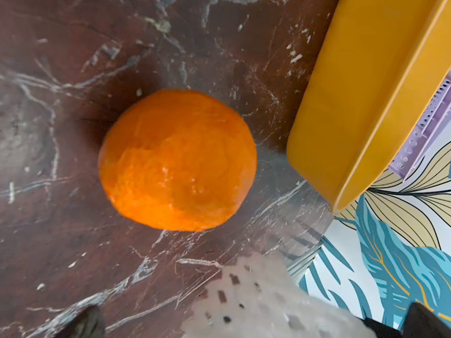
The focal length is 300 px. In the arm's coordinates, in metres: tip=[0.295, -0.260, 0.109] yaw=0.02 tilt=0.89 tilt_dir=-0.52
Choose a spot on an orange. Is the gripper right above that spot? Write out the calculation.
Orange: pixel (177, 159)
Going straight down, the gripper lands at: (170, 225)
Gap right in the image ≈ 0.012 m
Gap up in the image ≈ 0.021 m
Image right, in the arm's axes = (cos(yaw), sin(yaw)) = (cos(0.02), sin(0.02)) = (1.000, 0.020)
Image up, in the arm's axes = (-sin(yaw), cos(yaw)) = (-0.020, 1.000)
Move = gap right * image right + gap up * image up = 0.012 * (1.000, 0.020) + 0.021 * (-0.020, 1.000) = (0.012, 0.021) m
Goal = tip + move = (0.295, -0.260) + (0.012, 0.021) = (0.307, -0.239) m
Distance to move = sqrt(0.012^2 + 0.021^2) = 0.024 m
Lined up (within 0.02 m)? 0.024 >= 0.02, so no
